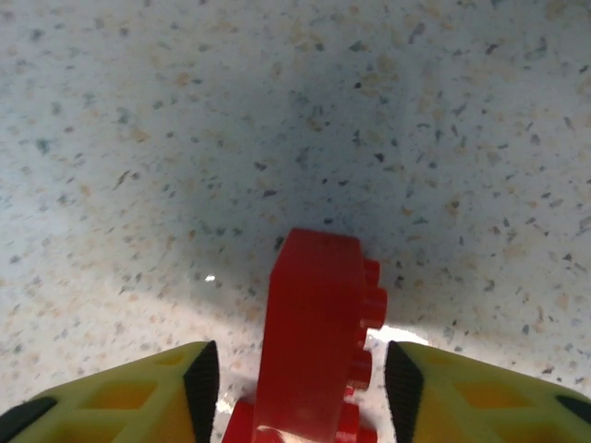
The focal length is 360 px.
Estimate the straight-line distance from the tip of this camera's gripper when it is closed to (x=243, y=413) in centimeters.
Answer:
4.0

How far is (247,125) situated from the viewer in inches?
3.68

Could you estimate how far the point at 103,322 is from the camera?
11.7 centimetres

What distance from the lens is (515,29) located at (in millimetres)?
80

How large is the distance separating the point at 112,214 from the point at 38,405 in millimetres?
57

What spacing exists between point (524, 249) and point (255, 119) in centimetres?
7.8

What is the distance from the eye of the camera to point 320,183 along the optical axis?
95 millimetres

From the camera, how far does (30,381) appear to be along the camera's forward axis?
129 millimetres

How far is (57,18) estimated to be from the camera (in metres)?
0.092

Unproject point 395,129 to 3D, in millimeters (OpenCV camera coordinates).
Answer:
(24, -24, 89)

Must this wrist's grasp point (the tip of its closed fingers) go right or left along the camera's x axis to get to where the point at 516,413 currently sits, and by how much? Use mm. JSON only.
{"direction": "right", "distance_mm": 34}

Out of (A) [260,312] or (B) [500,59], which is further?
(A) [260,312]

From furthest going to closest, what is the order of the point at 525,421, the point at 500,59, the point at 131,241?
the point at 131,241 > the point at 500,59 > the point at 525,421

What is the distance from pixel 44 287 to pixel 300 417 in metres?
0.092

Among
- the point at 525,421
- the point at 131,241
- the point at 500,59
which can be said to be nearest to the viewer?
the point at 525,421

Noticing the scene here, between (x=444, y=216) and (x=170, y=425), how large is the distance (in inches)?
3.06

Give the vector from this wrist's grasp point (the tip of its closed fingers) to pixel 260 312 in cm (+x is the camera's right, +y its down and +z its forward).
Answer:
(-1.2, -0.8, 1.6)

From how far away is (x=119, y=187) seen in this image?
0.338ft

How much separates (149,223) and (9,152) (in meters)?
0.046

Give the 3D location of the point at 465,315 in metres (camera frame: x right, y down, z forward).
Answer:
(0.048, 0.025, 0.101)

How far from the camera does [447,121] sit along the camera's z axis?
0.286 ft

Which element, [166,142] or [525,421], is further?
[166,142]

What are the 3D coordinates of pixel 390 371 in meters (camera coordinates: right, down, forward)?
(0.023, 0.036, 0.089)

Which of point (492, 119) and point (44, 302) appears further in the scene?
point (44, 302)

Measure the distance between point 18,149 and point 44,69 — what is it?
0.025 m

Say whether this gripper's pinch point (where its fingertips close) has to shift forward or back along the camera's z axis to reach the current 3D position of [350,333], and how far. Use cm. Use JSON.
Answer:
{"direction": "back", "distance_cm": 2.0}

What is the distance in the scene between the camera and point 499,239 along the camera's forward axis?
94 mm
